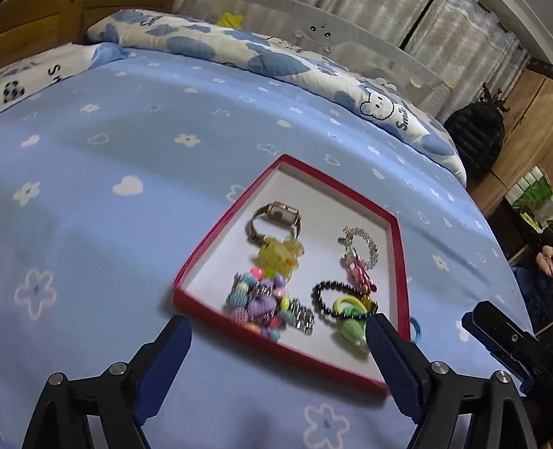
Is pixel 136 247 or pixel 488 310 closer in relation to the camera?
pixel 488 310

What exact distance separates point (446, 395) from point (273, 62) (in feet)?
3.521

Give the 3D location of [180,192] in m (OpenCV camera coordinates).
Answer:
(-0.111, -0.038, 0.273)

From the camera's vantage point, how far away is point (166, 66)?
63.2 centimetres

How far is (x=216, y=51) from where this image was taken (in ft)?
2.640

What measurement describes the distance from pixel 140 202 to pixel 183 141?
0.163 metres

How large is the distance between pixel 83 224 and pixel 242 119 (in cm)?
38.9

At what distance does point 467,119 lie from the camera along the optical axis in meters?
1.635

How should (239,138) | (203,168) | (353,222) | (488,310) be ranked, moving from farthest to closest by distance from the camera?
1. (239,138)
2. (353,222)
3. (203,168)
4. (488,310)

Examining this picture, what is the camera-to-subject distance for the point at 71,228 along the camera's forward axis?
0.180 metres

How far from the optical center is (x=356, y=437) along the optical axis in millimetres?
136

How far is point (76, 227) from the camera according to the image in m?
0.184

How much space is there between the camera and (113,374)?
59mm

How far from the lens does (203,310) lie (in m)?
0.163

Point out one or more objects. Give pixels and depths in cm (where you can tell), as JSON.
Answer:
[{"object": "blue hair tie", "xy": [416, 329]}, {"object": "black bead bracelet", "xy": [329, 300]}, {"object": "cloud-print duvet", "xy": [274, 57], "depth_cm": 85.7}, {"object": "pastel bead bracelet", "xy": [362, 241]}, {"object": "pink clip", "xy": [358, 273], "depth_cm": 26.7}, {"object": "gold watch", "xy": [276, 216], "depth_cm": 29.2}]

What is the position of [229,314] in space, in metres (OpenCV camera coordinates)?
(-0.038, 0.072, 0.188)

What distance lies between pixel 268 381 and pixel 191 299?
8.3 cm

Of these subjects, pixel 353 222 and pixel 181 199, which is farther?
pixel 353 222
